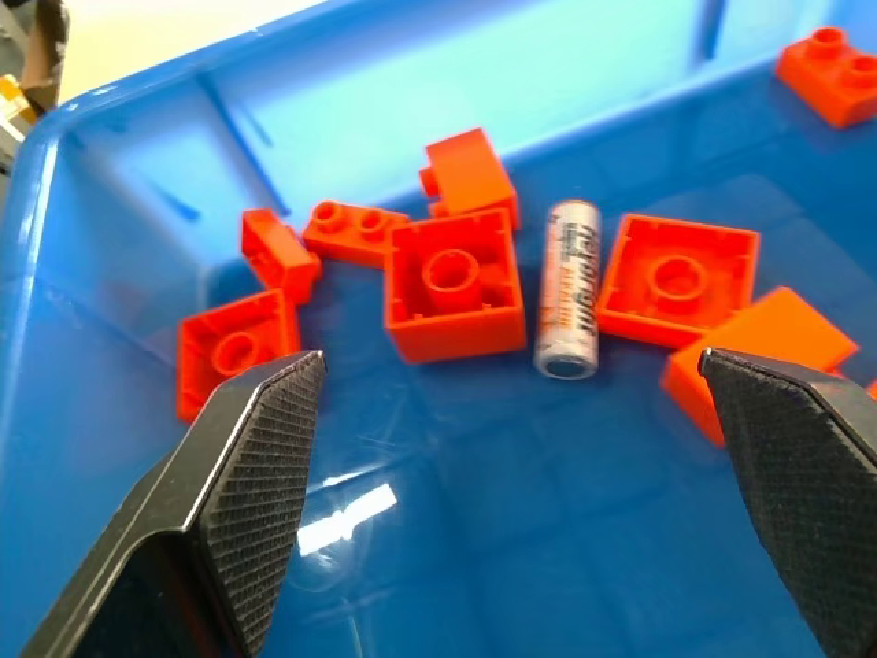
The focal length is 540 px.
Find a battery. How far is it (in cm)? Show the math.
Position in the image: (565, 355)
Endpoints: (541, 289), (596, 290)
Size in the image = √((596 - 541)² + (290 - 289)²) = 55 px
Actual size ≈ 1.4 cm
Distance = focal length · actual size / size in the image = 540 · 1.4 / 55 = 13.7 cm
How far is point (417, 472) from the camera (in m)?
0.14
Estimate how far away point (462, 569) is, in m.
0.13
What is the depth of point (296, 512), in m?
0.08
